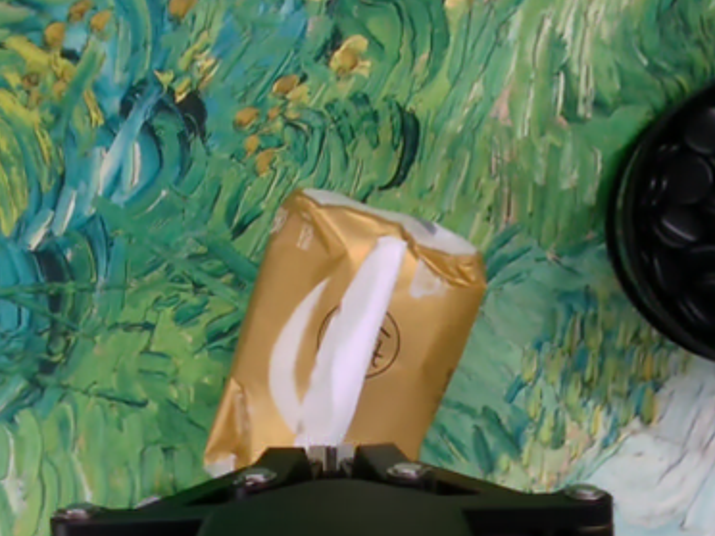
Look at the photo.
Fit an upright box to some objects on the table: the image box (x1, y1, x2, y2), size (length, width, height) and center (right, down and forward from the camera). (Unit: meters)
- gold soap package: [204, 190, 486, 475]; [0.131, 0.096, 0.097]; [-0.005, 0.038, 0.380] m

